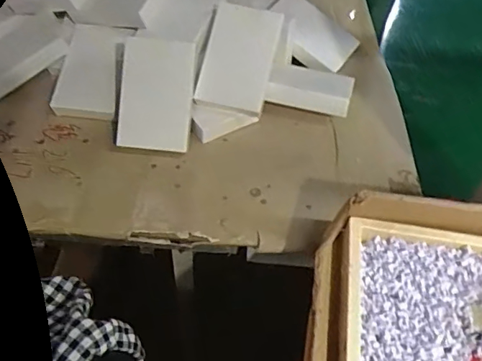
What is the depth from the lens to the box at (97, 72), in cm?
56.2
